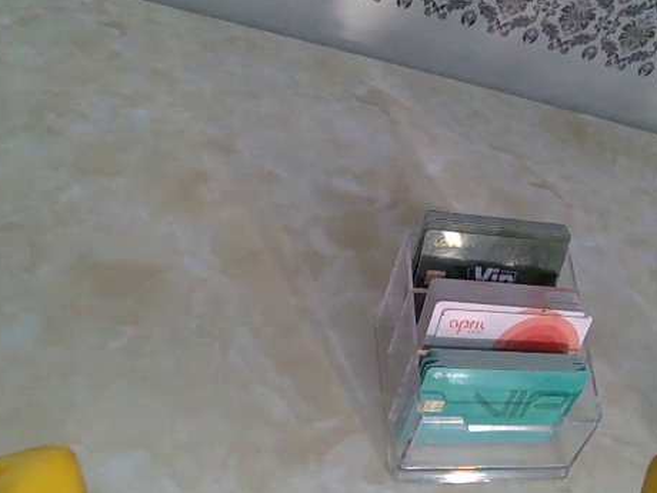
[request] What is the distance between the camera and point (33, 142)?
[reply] 37.1 cm
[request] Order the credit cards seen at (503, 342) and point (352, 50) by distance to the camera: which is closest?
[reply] the credit cards seen at (503, 342)
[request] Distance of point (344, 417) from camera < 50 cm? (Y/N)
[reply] Y
